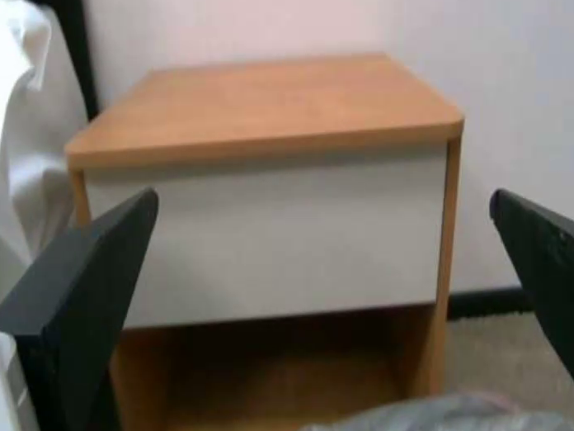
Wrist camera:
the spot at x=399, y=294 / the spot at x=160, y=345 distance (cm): 37.4
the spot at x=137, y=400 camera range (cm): 52.4
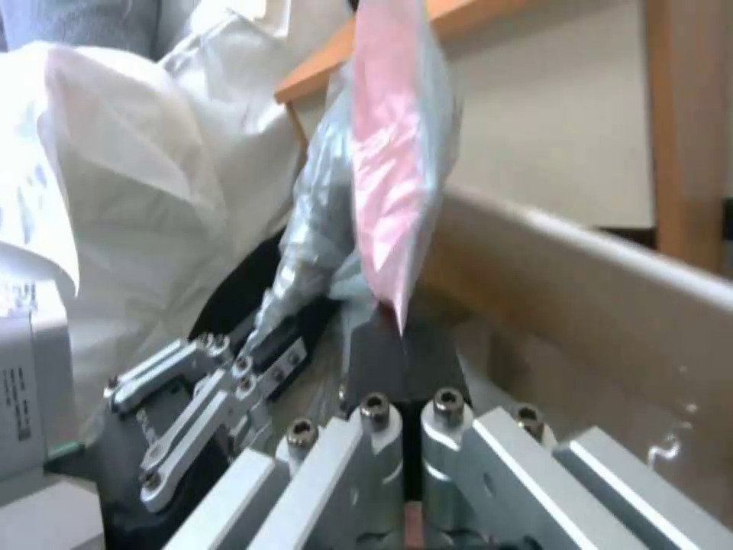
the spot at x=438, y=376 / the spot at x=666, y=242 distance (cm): 27.5
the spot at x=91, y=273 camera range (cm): 35.1
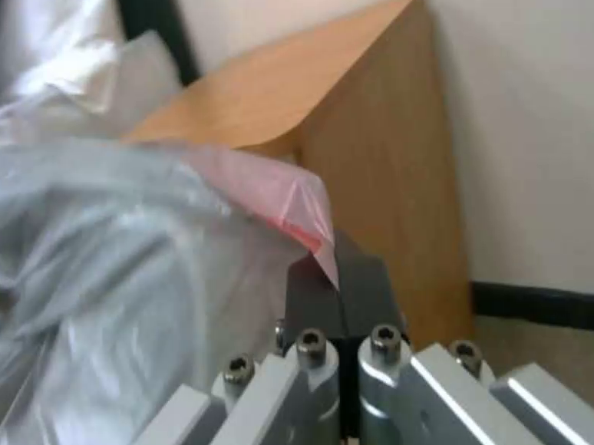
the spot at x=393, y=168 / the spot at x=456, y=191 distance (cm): 23.9
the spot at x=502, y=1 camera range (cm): 44.7
